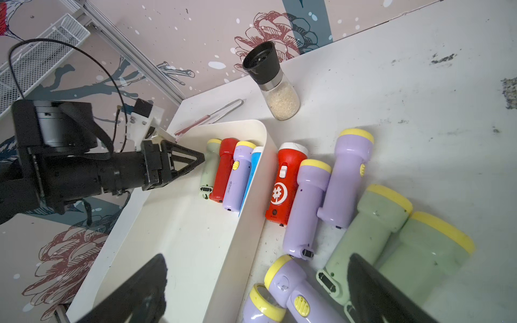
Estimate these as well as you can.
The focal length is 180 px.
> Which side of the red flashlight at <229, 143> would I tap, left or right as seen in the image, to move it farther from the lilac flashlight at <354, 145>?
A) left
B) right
B) right
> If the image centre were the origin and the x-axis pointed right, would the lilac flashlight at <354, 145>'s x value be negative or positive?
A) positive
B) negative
A) positive
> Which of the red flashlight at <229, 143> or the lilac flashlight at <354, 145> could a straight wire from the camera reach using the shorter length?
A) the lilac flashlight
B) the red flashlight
A) the lilac flashlight
